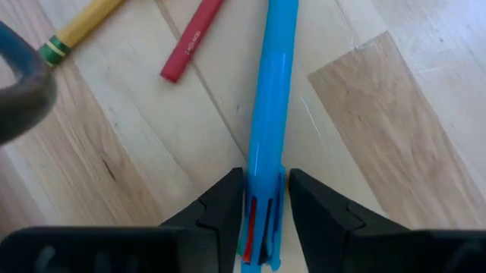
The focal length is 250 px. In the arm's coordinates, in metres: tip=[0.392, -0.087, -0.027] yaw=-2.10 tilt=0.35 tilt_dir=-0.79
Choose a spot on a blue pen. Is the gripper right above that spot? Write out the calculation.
Blue pen: at (270, 114)
Spot straight below the gripper: (267, 182)
Gap right in the image: about -0.004 m
Gap up in the image: about 0.027 m
Image right, in the arm's axes = (cos(yaw), sin(yaw)) = (cos(-2.10), sin(-2.10)) = (-0.505, -0.863)
Image up, in the arm's axes = (-sin(yaw), cos(yaw)) = (0.863, -0.505)
Move = gap right * image right + gap up * image up = -0.004 * (-0.505, -0.863) + 0.027 * (0.863, -0.505) = (0.025, -0.010) m
Goal = tip + move = (0.392, -0.087) + (0.025, -0.010) = (0.417, -0.097) m
Distance to move = sqrt(0.025^2 + (-0.010)^2) = 0.027 m
Lined up (within 0.02 m)? 0.027 >= 0.02, so no
